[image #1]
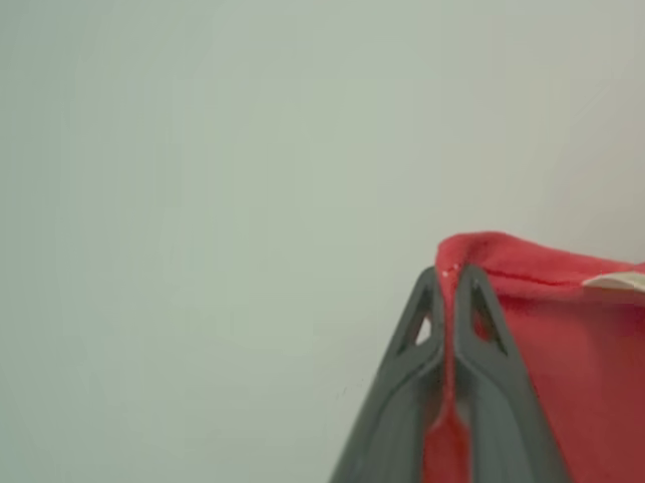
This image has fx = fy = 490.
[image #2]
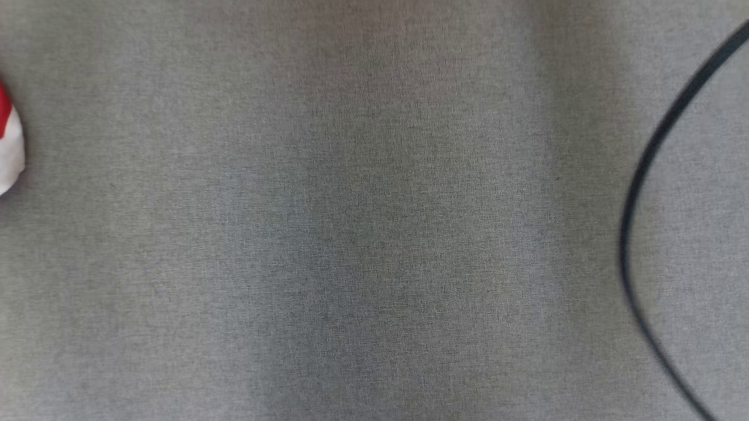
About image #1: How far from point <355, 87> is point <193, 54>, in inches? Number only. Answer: 4.3
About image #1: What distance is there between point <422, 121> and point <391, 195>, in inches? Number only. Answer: 2.4
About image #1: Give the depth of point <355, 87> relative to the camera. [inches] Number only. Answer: 13.8
